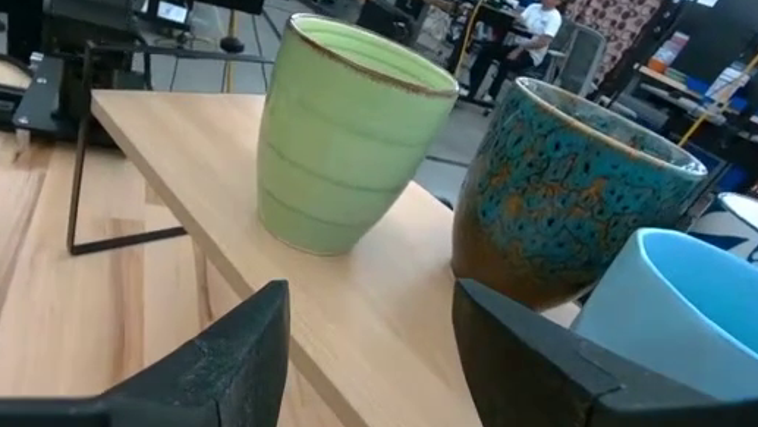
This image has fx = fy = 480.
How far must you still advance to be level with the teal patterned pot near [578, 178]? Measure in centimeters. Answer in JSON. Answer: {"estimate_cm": 10.5}
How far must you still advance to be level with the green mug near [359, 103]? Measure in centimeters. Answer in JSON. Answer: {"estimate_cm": 10.8}
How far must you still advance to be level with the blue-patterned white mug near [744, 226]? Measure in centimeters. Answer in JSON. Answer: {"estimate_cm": 8.0}
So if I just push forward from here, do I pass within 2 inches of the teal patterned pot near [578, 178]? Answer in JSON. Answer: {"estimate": false}
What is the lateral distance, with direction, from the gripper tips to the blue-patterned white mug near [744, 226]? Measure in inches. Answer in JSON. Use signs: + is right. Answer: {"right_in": 6.1}
